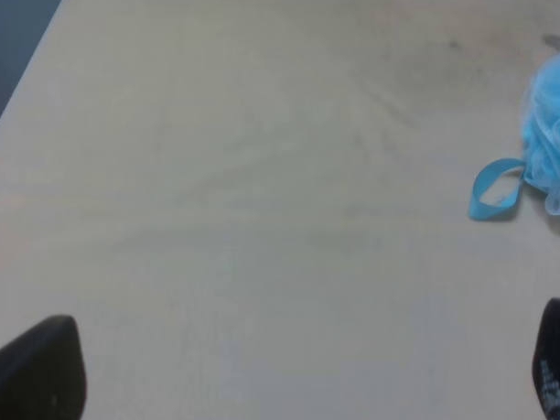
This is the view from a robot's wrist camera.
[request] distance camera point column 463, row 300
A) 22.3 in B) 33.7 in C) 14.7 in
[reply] C) 14.7 in
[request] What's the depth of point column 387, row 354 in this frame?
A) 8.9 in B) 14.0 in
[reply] B) 14.0 in
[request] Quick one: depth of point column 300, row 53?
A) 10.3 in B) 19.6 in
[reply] B) 19.6 in
